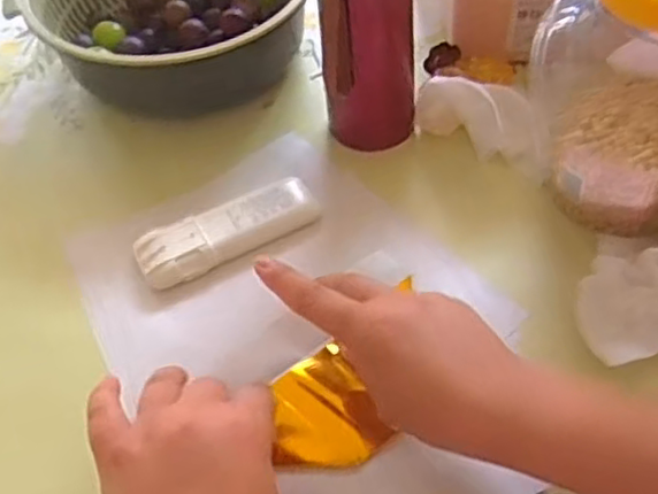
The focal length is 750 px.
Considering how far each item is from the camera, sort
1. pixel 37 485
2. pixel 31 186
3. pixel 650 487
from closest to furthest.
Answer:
1. pixel 650 487
2. pixel 37 485
3. pixel 31 186

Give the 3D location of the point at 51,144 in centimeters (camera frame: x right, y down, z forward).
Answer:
(-21.5, -8.0, 61.5)

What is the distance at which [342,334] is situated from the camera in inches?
15.24

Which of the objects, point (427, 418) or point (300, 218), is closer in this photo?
point (427, 418)

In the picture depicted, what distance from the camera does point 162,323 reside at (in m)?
0.497

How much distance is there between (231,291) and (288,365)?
0.065m

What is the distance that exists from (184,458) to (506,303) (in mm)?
234

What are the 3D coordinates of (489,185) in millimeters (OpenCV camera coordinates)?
(120, -46, 551)

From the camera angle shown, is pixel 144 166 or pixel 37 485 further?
pixel 144 166

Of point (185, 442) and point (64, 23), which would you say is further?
point (64, 23)

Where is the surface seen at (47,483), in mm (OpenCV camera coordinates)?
(-159, 135, 448)

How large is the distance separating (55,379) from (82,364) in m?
0.017

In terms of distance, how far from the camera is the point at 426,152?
22.91 inches

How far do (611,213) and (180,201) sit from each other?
0.307 m

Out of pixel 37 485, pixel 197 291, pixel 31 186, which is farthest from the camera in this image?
pixel 31 186

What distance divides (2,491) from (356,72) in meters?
0.341

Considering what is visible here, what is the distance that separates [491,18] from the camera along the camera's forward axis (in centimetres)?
60.1

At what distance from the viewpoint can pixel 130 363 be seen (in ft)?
1.586

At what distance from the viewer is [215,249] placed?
517mm

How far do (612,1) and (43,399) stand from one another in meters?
0.409

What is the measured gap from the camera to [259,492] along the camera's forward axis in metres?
0.358

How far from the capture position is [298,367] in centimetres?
47.3

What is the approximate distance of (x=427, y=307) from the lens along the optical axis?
39.3cm
